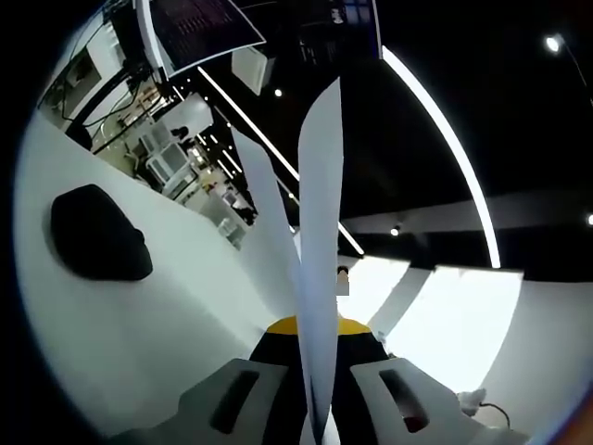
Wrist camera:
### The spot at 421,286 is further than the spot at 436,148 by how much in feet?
around 3.7 feet

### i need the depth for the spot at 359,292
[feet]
around 12.8 feet

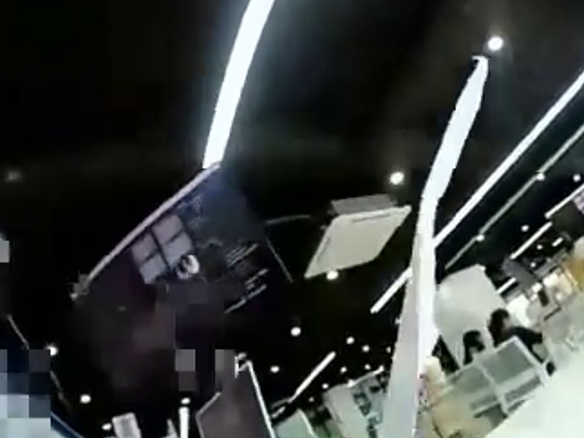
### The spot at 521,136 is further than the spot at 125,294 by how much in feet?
around 8.7 feet

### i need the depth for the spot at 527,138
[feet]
around 11.6 feet

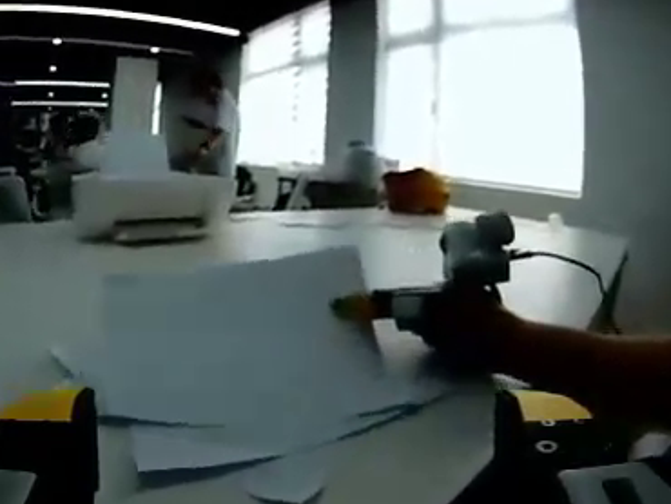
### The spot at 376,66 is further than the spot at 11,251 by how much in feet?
around 7.7 feet

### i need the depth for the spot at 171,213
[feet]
around 3.0 feet

